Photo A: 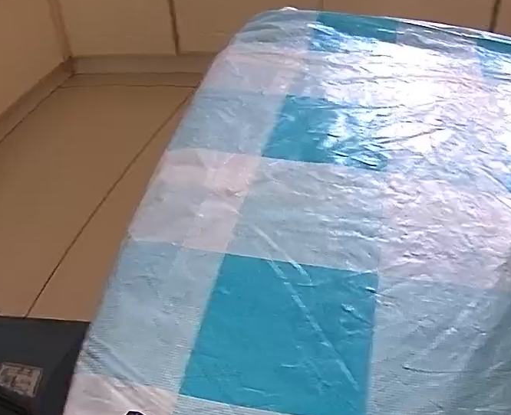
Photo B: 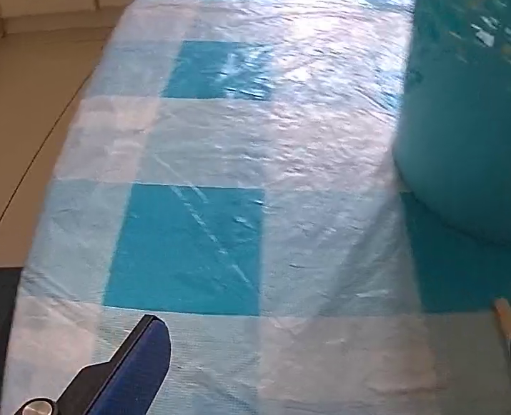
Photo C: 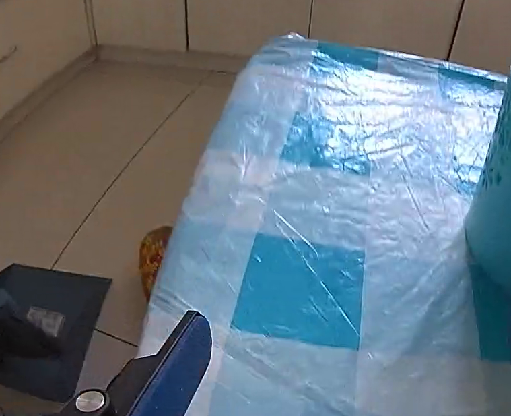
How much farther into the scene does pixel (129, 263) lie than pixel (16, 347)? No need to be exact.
About 11 inches.

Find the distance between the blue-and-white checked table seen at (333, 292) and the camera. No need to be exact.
About 7 inches.

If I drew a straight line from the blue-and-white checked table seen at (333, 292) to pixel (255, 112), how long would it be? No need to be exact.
About 6 inches.

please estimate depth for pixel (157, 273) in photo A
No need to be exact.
About 6 inches.

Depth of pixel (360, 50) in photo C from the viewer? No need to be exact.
About 13 inches.

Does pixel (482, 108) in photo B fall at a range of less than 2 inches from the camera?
No.

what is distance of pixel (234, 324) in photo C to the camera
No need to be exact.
About 7 inches.

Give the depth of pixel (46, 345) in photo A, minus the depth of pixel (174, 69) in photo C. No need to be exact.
-24 inches.

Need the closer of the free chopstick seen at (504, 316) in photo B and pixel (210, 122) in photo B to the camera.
The free chopstick seen at (504, 316) in photo B.

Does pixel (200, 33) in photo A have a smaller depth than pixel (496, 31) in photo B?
No.

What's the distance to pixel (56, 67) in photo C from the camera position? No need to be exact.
About 45 inches.

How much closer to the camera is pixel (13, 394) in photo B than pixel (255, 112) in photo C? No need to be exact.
6 inches.

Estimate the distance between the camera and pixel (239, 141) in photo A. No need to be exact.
About 9 inches.

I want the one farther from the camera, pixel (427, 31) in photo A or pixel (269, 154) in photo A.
Pixel (427, 31) in photo A.

